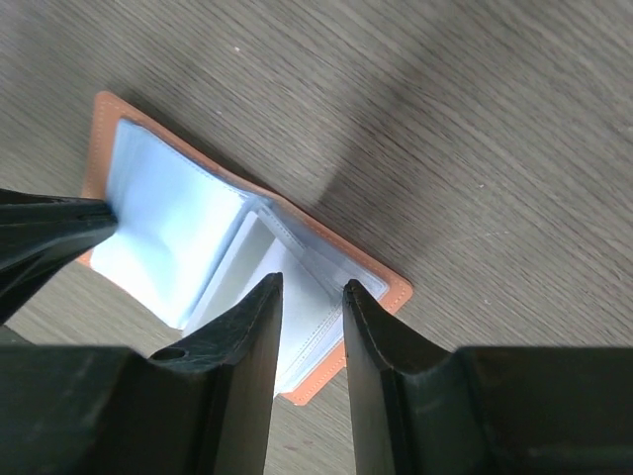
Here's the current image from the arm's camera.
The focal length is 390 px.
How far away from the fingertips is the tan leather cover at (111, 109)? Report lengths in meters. 0.115
